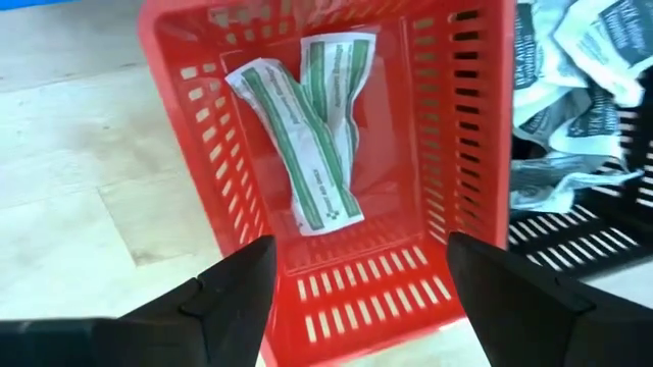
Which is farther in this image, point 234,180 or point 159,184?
point 159,184

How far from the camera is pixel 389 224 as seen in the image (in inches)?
7.50

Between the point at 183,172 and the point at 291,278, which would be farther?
the point at 291,278

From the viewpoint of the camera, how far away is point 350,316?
0.164 metres

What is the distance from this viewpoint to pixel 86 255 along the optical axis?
0.539ft

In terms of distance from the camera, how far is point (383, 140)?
0.560 ft

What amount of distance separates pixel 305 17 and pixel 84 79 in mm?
96

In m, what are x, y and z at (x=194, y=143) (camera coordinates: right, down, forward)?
(-0.042, -0.013, 0.101)

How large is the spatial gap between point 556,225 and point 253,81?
0.627ft

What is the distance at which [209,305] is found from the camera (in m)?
0.062

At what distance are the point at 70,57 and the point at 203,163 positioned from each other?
0.270ft

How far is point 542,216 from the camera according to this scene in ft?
0.672

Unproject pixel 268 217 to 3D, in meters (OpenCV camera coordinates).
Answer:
(-0.032, 0.016, 0.174)

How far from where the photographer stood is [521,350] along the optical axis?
0.232ft

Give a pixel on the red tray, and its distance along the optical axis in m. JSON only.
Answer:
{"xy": [220, 174], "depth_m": 0.120}

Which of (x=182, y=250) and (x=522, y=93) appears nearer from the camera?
(x=522, y=93)

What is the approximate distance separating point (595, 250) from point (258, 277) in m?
0.189

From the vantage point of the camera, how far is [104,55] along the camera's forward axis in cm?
13.4
